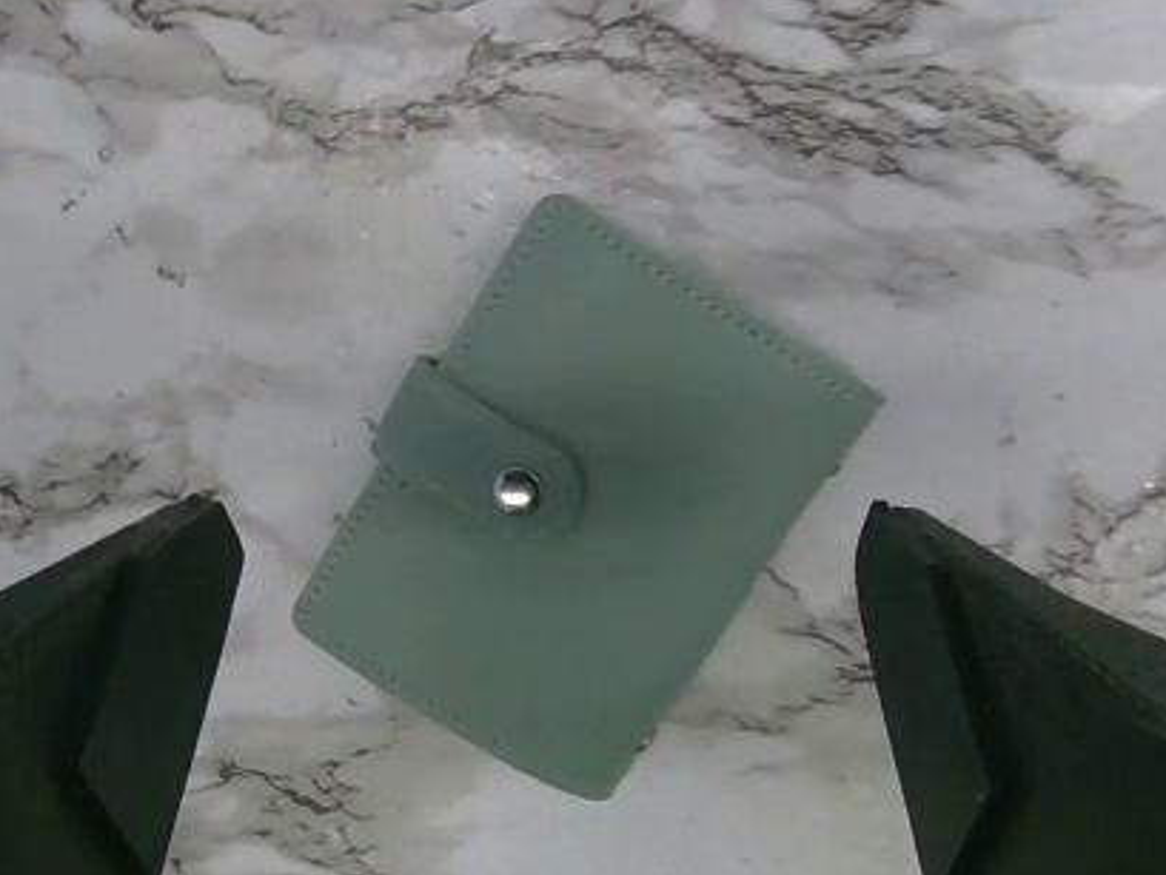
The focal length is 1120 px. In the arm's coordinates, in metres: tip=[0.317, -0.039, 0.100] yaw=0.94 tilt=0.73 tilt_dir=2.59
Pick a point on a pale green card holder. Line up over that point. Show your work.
Pale green card holder: at (662, 423)
Spot straight below the gripper: (585, 439)
Gap right in the picture ≈ 0.015 m
Gap up in the picture ≈ 0.003 m
Picture right, in the arm's axes = (cos(yaw), sin(yaw)) = (cos(0.94), sin(0.94)) = (0.590, 0.808)
Picture up, in the arm's axes = (-sin(yaw), cos(yaw)) = (-0.808, 0.590)
Move = gap right * picture right + gap up * picture up = 0.015 * (0.590, 0.808) + 0.003 * (-0.808, 0.590) = (0.006, 0.014) m
Target = tip + move = (0.317, -0.039) + (0.006, 0.014) = (0.323, -0.025) m
Distance to move = sqrt(0.006^2 + 0.014^2) = 0.015 m
Lined up already (within 0.02 m)? 0.015 < 0.02, so yes
